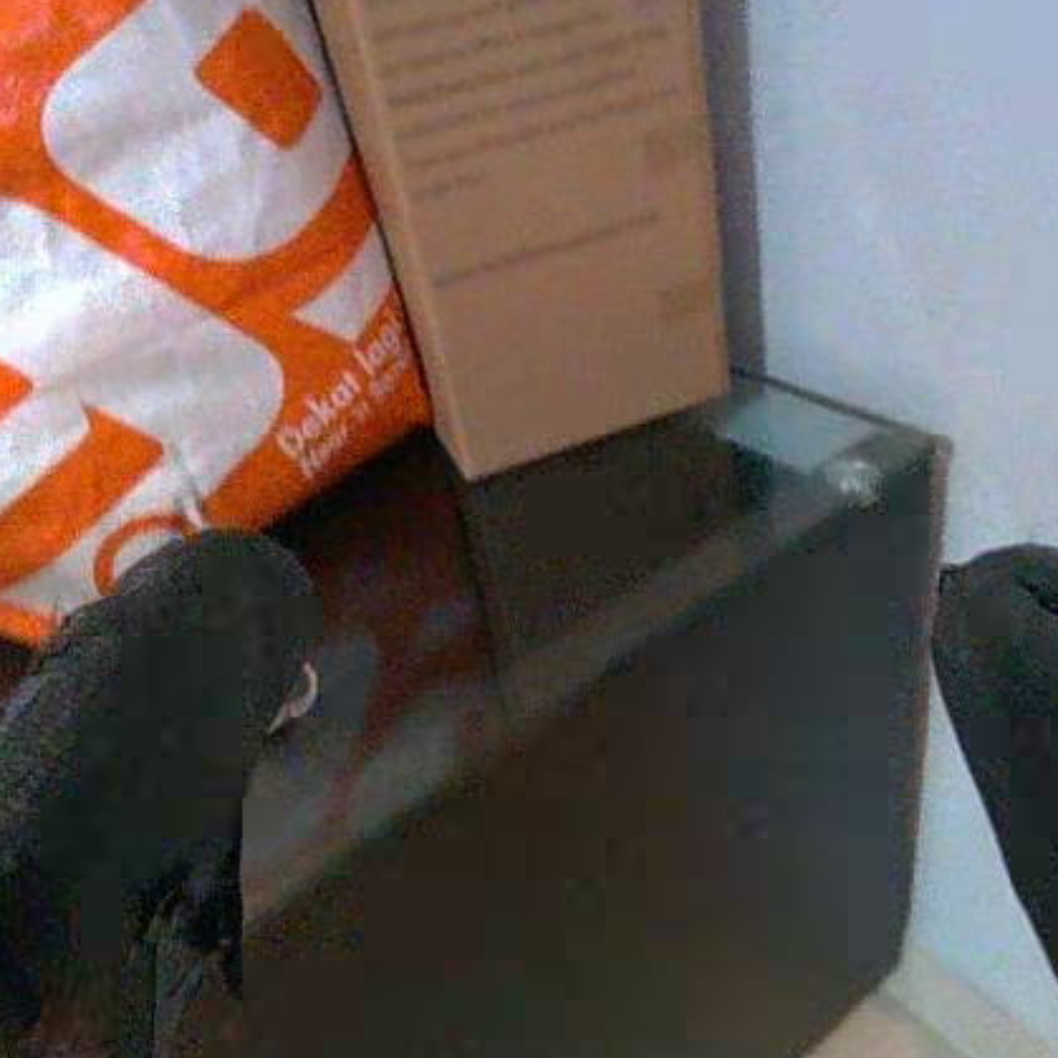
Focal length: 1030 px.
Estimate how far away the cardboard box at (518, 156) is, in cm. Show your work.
True span: about 16.4 cm
Opposite edges: (378, 195), (704, 106)
Apparent span = sqrt((704 - 378)^2 + (195 - 106)^2) = 338 px
Depth = focal length * true span / apparent span = 1030 * 16.4 / 338 = 50.0 cm
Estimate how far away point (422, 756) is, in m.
0.419
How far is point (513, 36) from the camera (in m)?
0.451
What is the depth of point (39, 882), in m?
0.061
